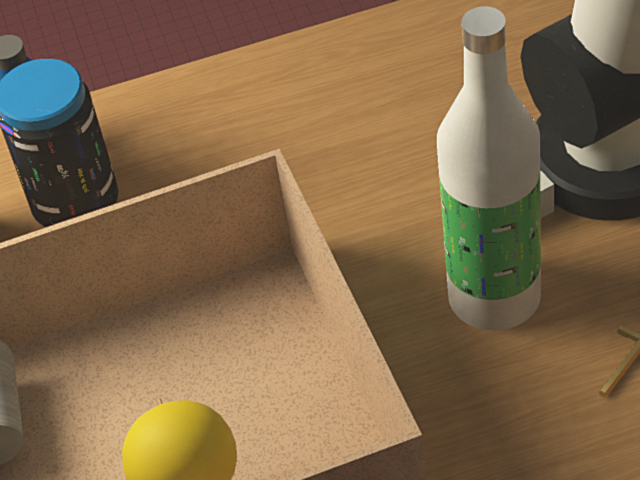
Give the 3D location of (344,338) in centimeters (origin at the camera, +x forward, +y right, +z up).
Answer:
(128.9, 1.9, -7.7)

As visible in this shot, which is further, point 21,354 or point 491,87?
point 21,354

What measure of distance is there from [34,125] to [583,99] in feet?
1.457

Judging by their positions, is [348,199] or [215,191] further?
[348,199]

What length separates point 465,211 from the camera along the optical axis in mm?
1228

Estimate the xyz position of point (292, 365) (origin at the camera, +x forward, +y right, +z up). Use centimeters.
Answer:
(132.5, -2.2, -10.1)

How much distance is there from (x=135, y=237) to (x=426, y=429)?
11.03 inches

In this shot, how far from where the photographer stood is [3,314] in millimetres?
1337

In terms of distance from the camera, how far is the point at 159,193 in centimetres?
130.2

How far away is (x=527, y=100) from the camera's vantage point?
4.900ft

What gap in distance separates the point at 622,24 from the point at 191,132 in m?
0.447

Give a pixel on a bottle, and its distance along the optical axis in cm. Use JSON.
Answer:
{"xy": [490, 186], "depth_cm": 119.8}

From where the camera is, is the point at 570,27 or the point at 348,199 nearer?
the point at 570,27

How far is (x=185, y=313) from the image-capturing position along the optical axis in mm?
1371

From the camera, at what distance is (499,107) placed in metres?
1.167

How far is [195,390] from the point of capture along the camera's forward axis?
4.326 ft

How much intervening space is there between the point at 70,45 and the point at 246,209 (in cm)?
126.9

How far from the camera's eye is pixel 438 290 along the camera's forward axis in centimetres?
136.2
